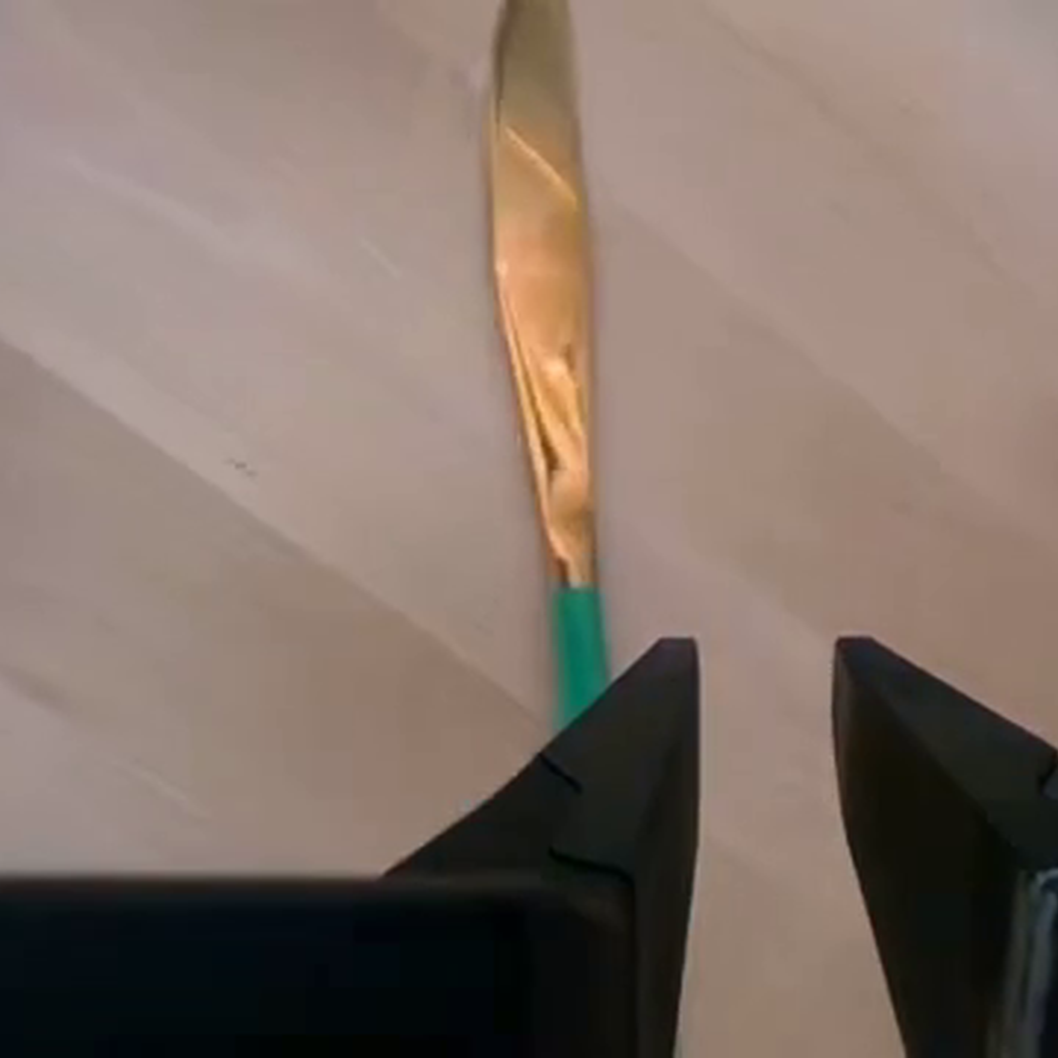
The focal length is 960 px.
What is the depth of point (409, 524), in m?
0.190
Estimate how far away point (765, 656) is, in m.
0.204
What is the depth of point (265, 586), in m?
0.183
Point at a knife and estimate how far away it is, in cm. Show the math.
Location: (536, 324)
Edge pixels: (510, 365), (589, 361)
Size in pixels = √((589 - 510)² + (365 - 361)²) = 79 px
Actual size ≈ 1.6 cm
Distance = focal length × actual size / size in pixels = 960 × 1.6 / 79 = 19.4 cm
